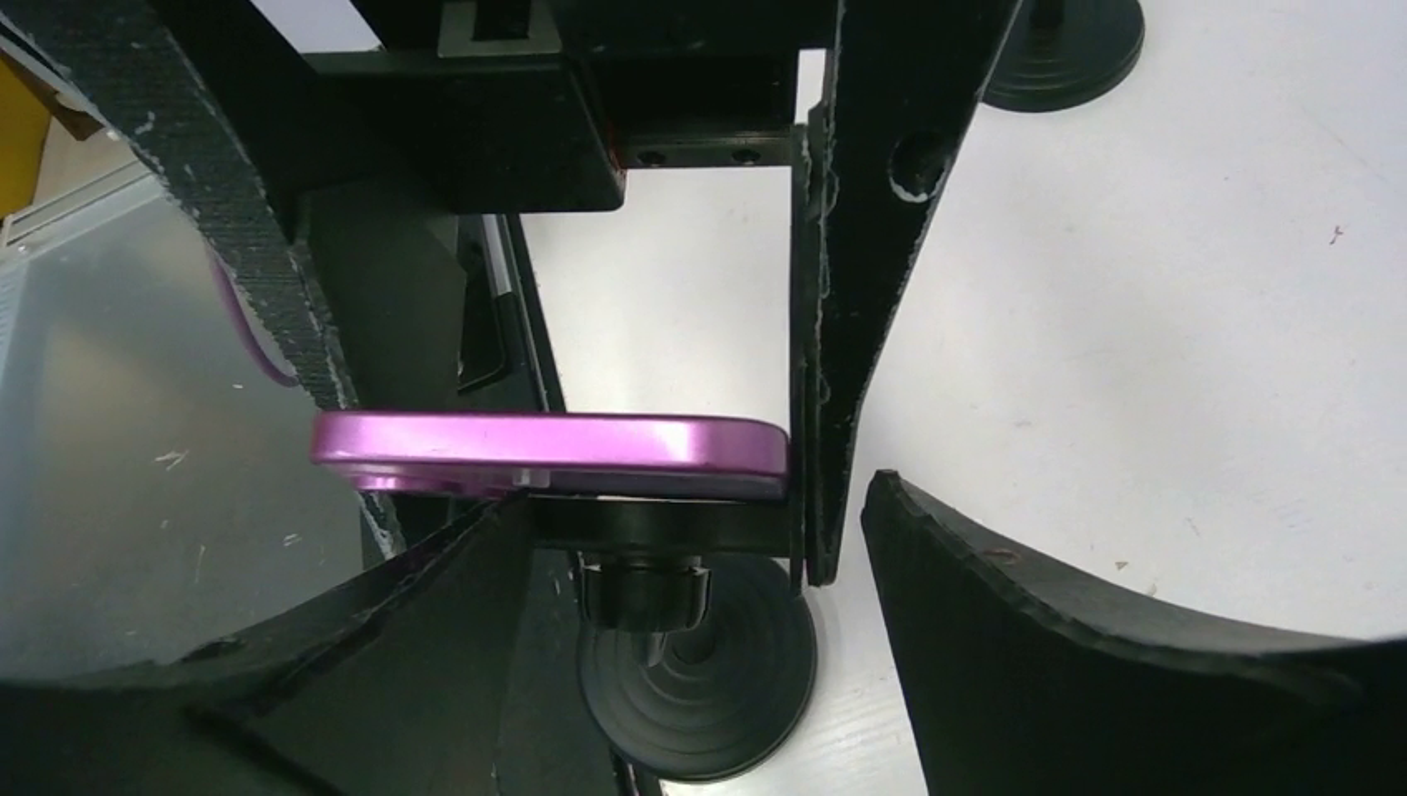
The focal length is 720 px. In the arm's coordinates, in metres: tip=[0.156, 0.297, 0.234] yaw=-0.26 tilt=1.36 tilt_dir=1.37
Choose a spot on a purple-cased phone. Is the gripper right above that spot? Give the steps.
Purple-cased phone: at (477, 455)
Spot straight below the gripper: (824, 644)
Offset right in the image ≈ -0.015 m
Offset up in the image ≈ -0.014 m (measured in the arm's xy plane; from this camera angle, the point appears above the landing spot)
Image right, in the arm's axes = (cos(yaw), sin(yaw)) = (cos(-0.26), sin(-0.26)) = (0.966, -0.257)
Image up, in the arm's axes = (-sin(yaw), cos(yaw)) = (0.257, 0.966)
Move = offset right × image right + offset up × image up = -0.015 × (0.966, -0.257) + (-0.014) × (0.257, 0.966) = (-0.018, -0.010) m
New position = tip + move = (0.156, 0.297) + (-0.018, -0.010) = (0.138, 0.287) m
Length of the move = √((-0.018)² + (-0.010)²) = 0.021 m
Lined up (within 0.02 m)? 0.021 ≥ 0.02, so no
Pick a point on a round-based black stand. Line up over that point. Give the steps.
Round-based black stand: at (696, 713)
Spot straight below the gripper: (824, 644)
Offset right in the image ≈ -0.063 m
Offset up in the image ≈ -0.029 m
Image right, in the arm's axes = (cos(yaw), sin(yaw)) = (cos(-0.26), sin(-0.26)) = (0.966, -0.257)
Image up, in the arm's axes = (-sin(yaw), cos(yaw)) = (0.257, 0.966)
Move = offset right × image right + offset up × image up = -0.063 × (0.966, -0.257) + (-0.029) × (0.257, 0.966) = (-0.068, -0.012) m
New position = tip + move = (0.156, 0.297) + (-0.068, -0.012) = (0.088, 0.285) m
Length of the move = √((-0.068)² + (-0.012)²) = 0.069 m
Lined up before moving (within 0.02 m)? 0.069 ≥ 0.02, so no
